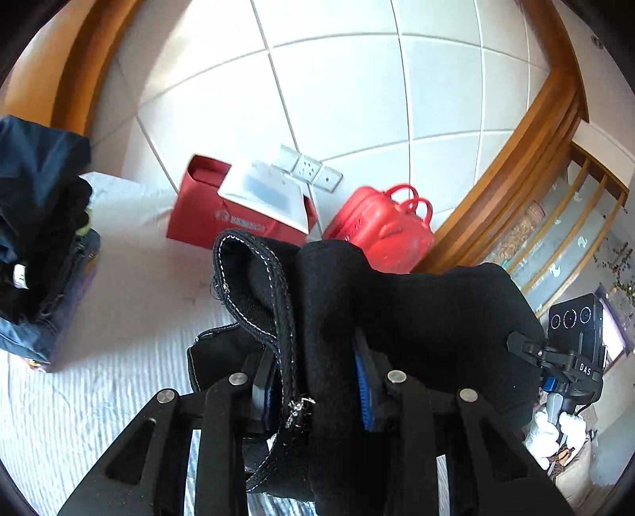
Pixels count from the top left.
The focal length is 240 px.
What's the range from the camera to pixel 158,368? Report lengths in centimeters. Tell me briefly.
The distance between the lens and pixel 158,368 is 26.1 cm.
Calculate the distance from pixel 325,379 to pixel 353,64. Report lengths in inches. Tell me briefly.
Measured in 3D, the distance from pixel 325,379 to pixel 353,64 is 32.3 in.
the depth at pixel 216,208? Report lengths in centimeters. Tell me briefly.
Measured from the camera, pixel 216,208 is 38.8 cm away.
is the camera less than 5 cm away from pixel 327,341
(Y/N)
N.
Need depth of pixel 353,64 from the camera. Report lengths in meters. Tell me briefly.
In camera coordinates, pixel 353,64 has a depth of 0.542 m.
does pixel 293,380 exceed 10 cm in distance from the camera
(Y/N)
N.
